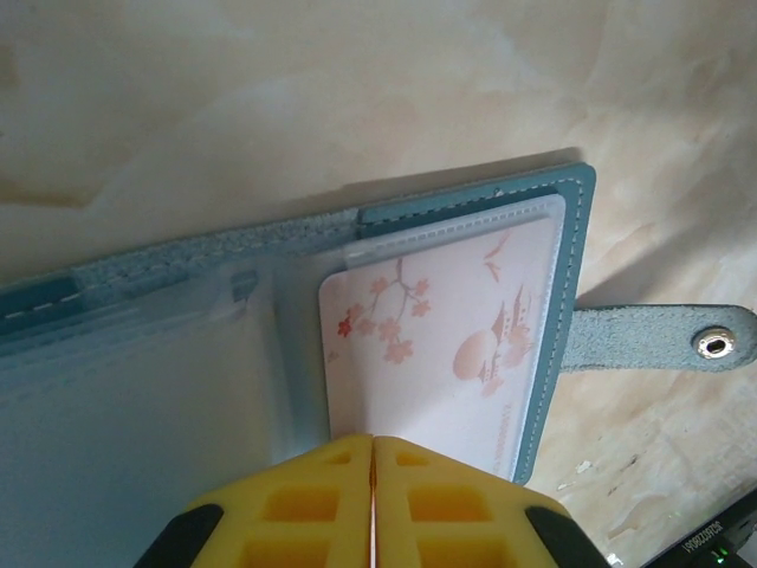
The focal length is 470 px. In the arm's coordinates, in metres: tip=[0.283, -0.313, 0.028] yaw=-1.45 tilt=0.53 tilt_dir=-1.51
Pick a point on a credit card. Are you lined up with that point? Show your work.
Credit card: pixel (438, 343)
Where the gripper would land: (346, 419)
Gap right in the image: about 0.017 m
Gap up in the image: about 0.020 m
Image right, in the arm's axes = (cos(yaw), sin(yaw)) = (cos(-1.45), sin(-1.45)) = (0.121, -0.993)
Image up, in the arm's axes = (-sin(yaw), cos(yaw)) = (0.993, 0.121)
Move = gap right * image right + gap up * image up = 0.017 * (0.121, -0.993) + 0.020 * (0.993, 0.121) = (0.022, -0.014) m
Target = tip + move = (0.283, -0.313) + (0.022, -0.014) = (0.305, -0.327) m
Length of the move = sqrt(0.022^2 + (-0.014)^2) = 0.026 m
Lined up (within 0.02 m)? 0.026 >= 0.02, so no
